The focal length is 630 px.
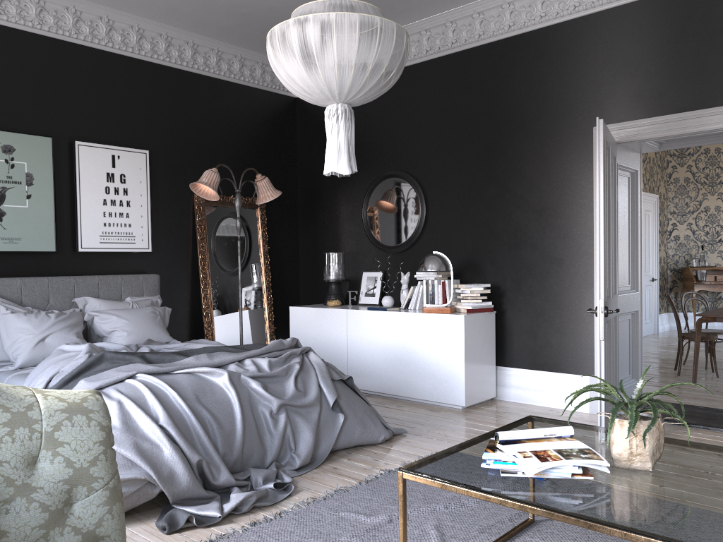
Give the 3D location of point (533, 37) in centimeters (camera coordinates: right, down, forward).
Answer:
(161, -230, 585)

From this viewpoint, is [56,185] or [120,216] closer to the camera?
[56,185]

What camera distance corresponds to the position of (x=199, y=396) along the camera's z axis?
390 centimetres

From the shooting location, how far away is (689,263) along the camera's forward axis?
1200 cm

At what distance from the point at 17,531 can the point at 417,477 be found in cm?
134

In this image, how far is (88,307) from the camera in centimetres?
584

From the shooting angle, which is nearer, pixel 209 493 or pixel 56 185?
pixel 209 493

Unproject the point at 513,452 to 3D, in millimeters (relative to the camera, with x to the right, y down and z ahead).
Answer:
(554, 614, 2281)

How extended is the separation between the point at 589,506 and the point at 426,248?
486 cm

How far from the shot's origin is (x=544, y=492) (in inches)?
85.1

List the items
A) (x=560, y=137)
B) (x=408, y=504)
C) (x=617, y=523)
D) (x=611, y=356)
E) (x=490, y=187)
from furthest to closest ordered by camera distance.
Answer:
(x=490, y=187) > (x=560, y=137) > (x=611, y=356) > (x=408, y=504) > (x=617, y=523)

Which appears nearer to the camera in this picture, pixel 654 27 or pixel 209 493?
pixel 209 493

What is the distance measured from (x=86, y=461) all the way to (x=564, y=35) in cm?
536

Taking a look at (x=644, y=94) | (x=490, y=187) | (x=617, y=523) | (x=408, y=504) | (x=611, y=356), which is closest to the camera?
(x=617, y=523)

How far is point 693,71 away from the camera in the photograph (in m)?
4.95

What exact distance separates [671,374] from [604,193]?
3.89 m

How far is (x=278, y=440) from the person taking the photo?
4.11 m

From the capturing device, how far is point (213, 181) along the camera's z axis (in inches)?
246

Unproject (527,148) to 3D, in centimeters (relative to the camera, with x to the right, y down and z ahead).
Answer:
(157, -128, 593)

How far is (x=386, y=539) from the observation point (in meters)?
3.08

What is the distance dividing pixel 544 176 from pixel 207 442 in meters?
3.89

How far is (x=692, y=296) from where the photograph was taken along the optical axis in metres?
11.3

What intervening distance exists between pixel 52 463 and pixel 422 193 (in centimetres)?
531
